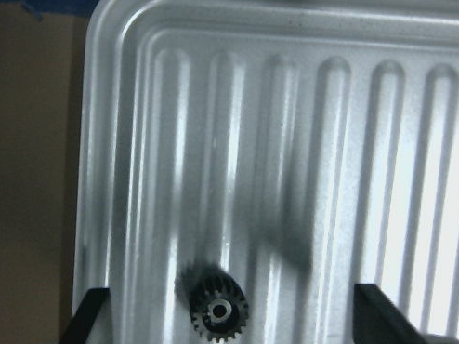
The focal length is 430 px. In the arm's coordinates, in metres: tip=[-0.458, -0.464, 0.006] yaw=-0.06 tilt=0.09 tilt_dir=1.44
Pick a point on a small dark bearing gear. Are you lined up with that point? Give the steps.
Small dark bearing gear: at (216, 311)
Going straight down, the gripper lands at: (229, 298)
Offset right in the image ≈ -0.006 m
Offset up in the image ≈ -0.005 m
Image right, in the arm's axes = (cos(yaw), sin(yaw)) = (cos(-0.06), sin(-0.06)) = (0.998, -0.060)
Image up, in the arm's axes = (-sin(yaw), cos(yaw)) = (0.060, 0.998)
Move = offset right * image right + offset up * image up = -0.006 * (0.998, -0.060) + (-0.005) * (0.060, 0.998) = (-0.006, -0.005) m
Target = tip + move = (-0.458, -0.464) + (-0.006, -0.005) = (-0.464, -0.469) m
Length of the move = sqrt((-0.006)^2 + (-0.005)^2) = 0.008 m
Lined up (within 0.02 m)? 0.008 < 0.02, so yes
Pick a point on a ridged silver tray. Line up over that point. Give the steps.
Ridged silver tray: at (178, 13)
Going straight down, the gripper lands at: (229, 298)
Offset right in the image ≈ -0.016 m
Offset up in the image ≈ 0.106 m
Image right, in the arm's axes = (cos(yaw), sin(yaw)) = (cos(-0.06), sin(-0.06)) = (0.998, -0.060)
Image up, in the arm's axes = (-sin(yaw), cos(yaw)) = (0.060, 0.998)
Move = offset right * image right + offset up * image up = -0.016 * (0.998, -0.060) + 0.106 * (0.060, 0.998) = (-0.010, 0.107) m
Target = tip + move = (-0.458, -0.464) + (-0.010, 0.107) = (-0.468, -0.357) m
Length of the move = sqrt((-0.010)^2 + 0.107^2) = 0.107 m
Already lined up (within 0.02 m)? 0.107 >= 0.02, so no
